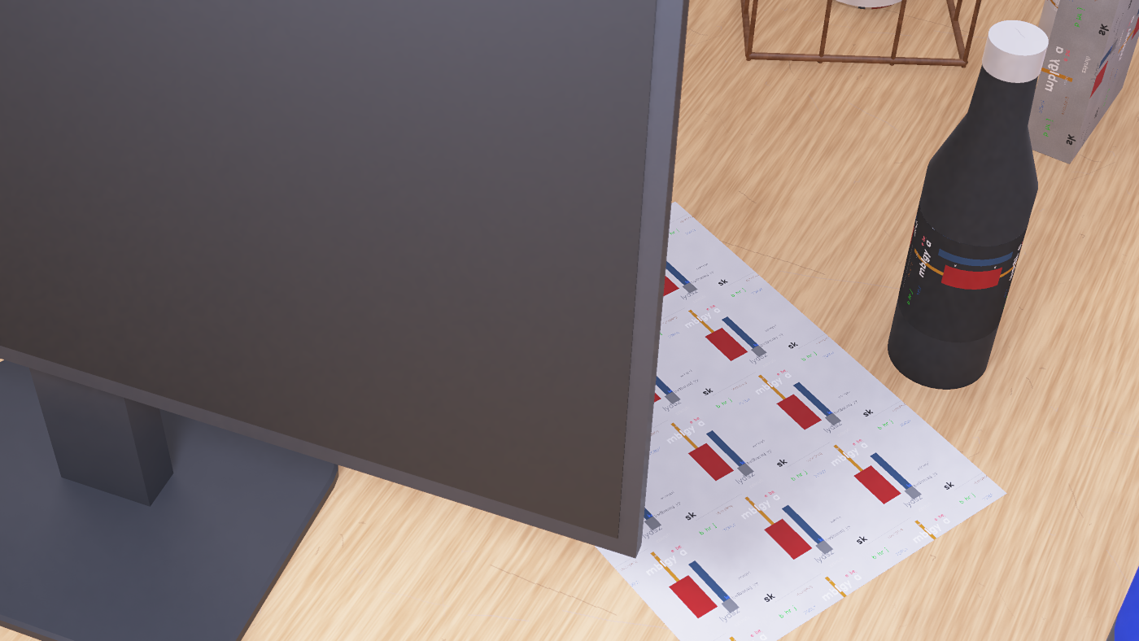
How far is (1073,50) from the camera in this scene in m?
1.100

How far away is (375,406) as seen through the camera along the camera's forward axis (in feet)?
2.532

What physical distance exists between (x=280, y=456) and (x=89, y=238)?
0.728 ft

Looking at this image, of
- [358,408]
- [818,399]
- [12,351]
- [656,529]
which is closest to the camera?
[358,408]

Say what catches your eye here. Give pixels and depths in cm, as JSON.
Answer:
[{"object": "bottle", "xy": [971, 221], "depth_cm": 91.6}]

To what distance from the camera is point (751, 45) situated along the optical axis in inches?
48.02

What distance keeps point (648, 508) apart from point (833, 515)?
10.2cm

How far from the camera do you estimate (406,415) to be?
0.768m

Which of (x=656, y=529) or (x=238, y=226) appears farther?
(x=656, y=529)

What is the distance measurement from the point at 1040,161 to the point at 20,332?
67.8 cm

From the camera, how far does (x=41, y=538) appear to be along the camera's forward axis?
904 millimetres

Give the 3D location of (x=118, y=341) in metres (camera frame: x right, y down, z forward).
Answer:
(-0.213, 0.010, 0.809)

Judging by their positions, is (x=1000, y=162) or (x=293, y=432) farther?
(x=1000, y=162)

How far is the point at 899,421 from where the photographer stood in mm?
990

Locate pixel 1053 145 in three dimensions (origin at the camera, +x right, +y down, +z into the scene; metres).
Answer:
(0.326, -0.118, 1.153)

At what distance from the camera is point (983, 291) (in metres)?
0.952

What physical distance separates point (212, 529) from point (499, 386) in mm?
255

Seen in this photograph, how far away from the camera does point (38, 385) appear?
0.879m
